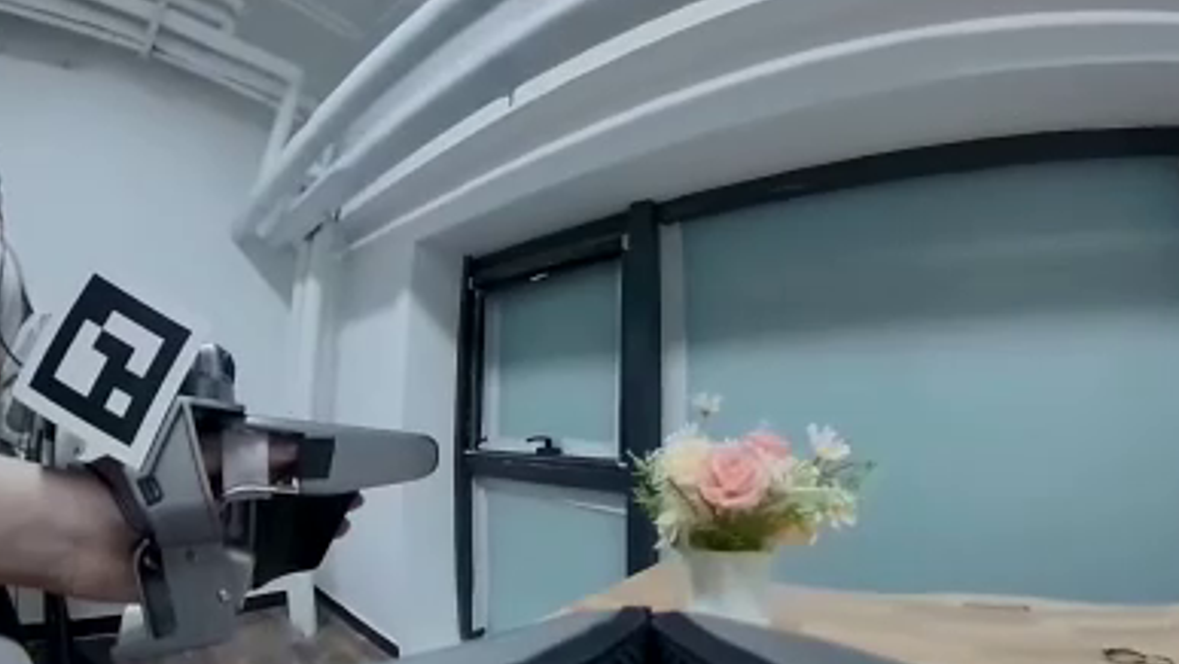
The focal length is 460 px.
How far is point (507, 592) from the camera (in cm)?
187.9
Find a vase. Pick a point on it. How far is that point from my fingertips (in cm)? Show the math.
Where the fingertips would meet: at (608, 605), depth ≈ 10.7 cm
Vase: at (726, 580), depth ≈ 34.5 cm
Ahead = object depth - fingertip depth = 34.5 - 10.7 = 23.8 cm
Right of the fingertips ≈ 7.8 cm
Down from the fingertips ≈ 9.8 cm
Distance = sqrt(ahead^2 + right^2 + down^2) = sqrt(23.8^2 + 7.8^2 + 9.8^2) = 26.9 cm
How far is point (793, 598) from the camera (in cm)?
83.1
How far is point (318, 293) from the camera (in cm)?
200.8
